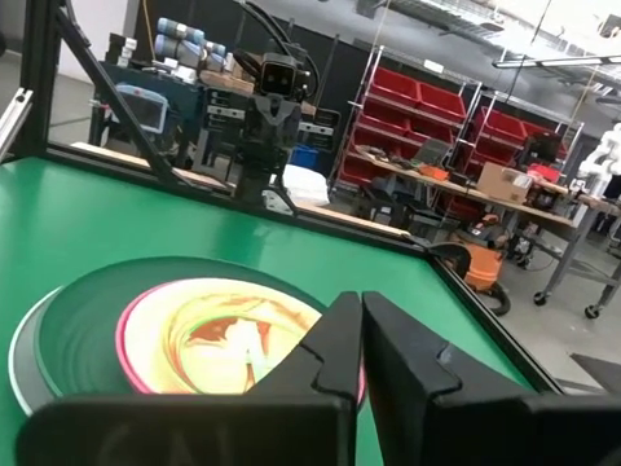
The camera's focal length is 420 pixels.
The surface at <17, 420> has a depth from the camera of 25 centimeters.
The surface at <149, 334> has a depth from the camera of 31 centimeters.
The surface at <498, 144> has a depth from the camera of 368 centimeters.
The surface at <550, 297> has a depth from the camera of 354 centimeters.
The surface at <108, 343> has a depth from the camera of 31 centimeters.
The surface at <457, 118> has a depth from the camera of 348 centimeters.
